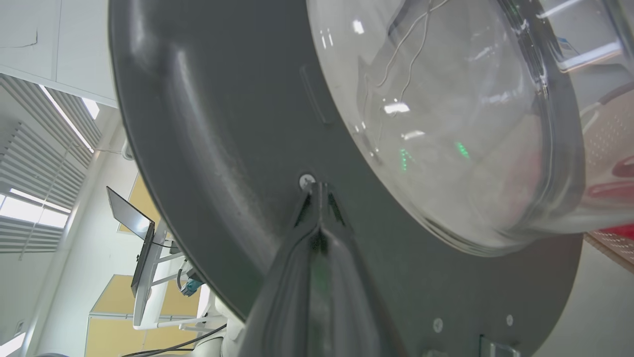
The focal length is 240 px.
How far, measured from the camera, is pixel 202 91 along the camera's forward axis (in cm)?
11.2
